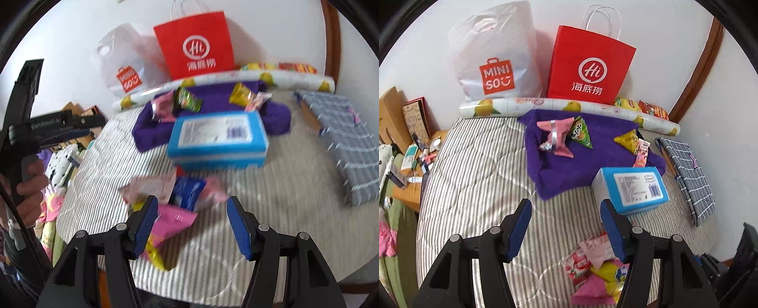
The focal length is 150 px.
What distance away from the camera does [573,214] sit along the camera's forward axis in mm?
259

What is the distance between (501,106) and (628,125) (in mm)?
393

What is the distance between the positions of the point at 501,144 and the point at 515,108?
0.361 ft

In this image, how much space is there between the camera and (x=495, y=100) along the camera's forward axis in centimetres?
33.4

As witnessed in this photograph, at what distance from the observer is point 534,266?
0.186 metres

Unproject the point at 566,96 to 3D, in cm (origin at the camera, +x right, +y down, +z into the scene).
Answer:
(0.3, -21.4, 42.1)

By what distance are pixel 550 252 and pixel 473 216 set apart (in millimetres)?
150

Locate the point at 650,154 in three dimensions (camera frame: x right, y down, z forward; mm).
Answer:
(241, -29, 364)

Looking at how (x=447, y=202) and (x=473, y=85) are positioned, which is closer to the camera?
(x=447, y=202)

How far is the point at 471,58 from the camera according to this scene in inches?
9.15

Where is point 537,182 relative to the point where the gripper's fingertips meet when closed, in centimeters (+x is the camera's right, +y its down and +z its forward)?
(-4.9, -0.2, 11.9)

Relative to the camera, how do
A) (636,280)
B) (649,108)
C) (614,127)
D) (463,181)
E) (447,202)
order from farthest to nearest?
(649,108), (614,127), (463,181), (447,202), (636,280)

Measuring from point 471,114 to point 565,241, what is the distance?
392mm

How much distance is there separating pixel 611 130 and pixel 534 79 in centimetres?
27.7

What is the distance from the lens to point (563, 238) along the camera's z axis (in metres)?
0.227

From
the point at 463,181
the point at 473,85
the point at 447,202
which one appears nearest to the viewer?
the point at 447,202

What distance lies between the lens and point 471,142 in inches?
12.04

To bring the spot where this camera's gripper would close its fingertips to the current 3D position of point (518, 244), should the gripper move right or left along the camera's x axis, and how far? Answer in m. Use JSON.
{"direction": "left", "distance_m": 0.029}

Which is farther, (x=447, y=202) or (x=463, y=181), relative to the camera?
(x=463, y=181)

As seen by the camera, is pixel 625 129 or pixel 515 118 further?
pixel 625 129

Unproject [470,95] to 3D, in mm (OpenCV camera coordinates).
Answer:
(-275, -200, 316)

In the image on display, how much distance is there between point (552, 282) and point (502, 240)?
180 millimetres

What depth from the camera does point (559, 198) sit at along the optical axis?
27.2cm

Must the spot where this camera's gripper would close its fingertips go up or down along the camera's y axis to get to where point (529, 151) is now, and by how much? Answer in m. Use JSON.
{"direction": "up", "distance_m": 0.058}

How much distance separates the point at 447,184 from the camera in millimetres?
229

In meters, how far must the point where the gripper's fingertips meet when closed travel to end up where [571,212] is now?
0.140

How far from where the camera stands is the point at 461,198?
22.3 cm
